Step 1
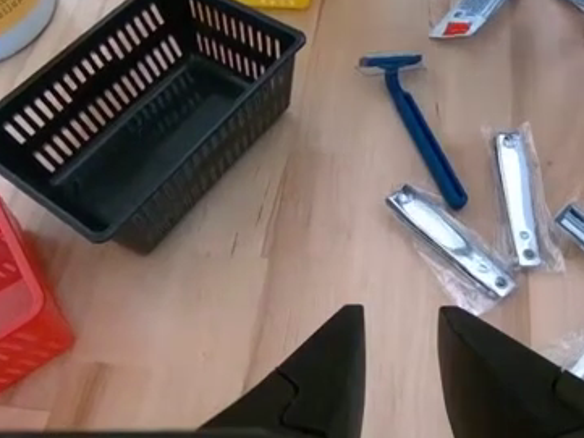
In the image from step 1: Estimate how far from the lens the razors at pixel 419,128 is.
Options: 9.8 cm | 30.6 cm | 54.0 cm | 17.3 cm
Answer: 30.6 cm
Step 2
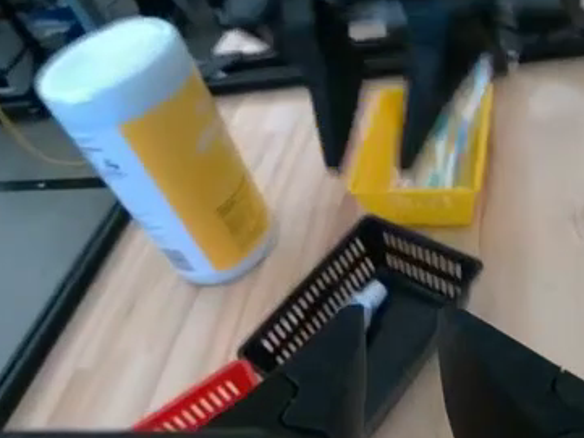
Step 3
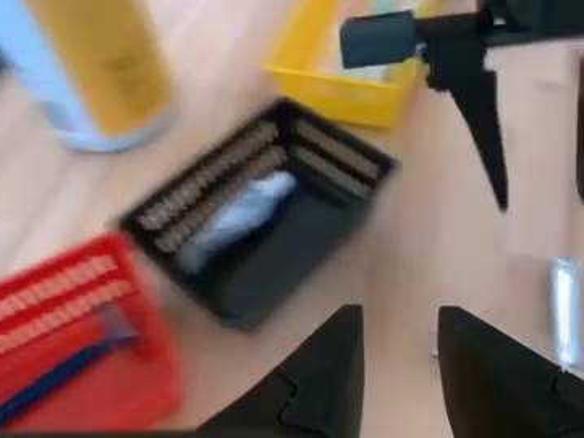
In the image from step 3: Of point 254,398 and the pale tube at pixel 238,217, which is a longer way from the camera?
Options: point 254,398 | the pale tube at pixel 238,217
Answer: the pale tube at pixel 238,217
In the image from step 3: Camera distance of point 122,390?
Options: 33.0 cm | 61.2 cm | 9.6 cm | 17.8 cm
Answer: 33.0 cm
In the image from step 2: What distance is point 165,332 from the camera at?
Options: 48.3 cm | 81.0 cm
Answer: 48.3 cm
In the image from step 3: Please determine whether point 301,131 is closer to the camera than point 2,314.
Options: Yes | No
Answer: No
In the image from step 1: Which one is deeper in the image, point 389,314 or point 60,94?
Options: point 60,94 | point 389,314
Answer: point 60,94
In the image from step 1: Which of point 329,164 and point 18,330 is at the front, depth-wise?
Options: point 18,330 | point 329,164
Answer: point 18,330
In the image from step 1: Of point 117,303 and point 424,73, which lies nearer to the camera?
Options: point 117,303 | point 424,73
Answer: point 117,303
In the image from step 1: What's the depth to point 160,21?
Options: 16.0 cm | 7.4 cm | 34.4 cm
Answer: 34.4 cm
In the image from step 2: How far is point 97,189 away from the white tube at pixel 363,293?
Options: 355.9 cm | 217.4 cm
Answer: 217.4 cm
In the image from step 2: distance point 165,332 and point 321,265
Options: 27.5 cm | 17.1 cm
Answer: 17.1 cm
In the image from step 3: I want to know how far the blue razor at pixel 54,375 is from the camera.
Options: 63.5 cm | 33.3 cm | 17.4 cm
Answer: 33.3 cm
